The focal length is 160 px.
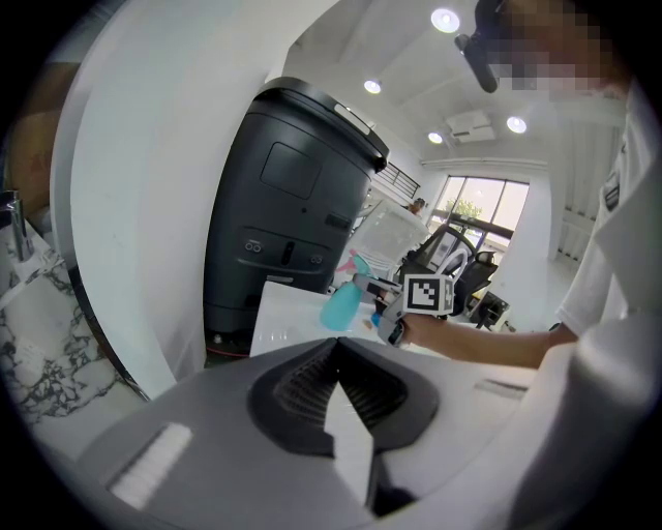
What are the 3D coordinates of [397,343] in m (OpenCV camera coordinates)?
(0.125, 0.155, 0.273)

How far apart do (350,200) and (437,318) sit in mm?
470

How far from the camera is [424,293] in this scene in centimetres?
22.7

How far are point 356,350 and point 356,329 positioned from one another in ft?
1.173

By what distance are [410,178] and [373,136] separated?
6891 mm

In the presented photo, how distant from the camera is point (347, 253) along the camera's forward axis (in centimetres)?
84.3

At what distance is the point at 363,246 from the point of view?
2.805ft

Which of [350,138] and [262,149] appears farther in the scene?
[350,138]

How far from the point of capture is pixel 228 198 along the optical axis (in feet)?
1.189

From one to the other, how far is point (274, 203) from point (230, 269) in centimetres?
25.2

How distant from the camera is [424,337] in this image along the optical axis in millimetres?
248

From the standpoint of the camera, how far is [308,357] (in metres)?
0.078

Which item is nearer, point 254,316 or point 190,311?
point 190,311

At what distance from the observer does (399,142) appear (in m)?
4.866

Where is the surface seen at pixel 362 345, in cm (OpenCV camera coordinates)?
(1.9, 5.3, 9.4)

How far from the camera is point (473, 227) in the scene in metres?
4.052

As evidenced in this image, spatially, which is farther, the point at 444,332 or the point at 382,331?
the point at 382,331

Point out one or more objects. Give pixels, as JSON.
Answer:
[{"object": "tall window", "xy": [478, 212]}]
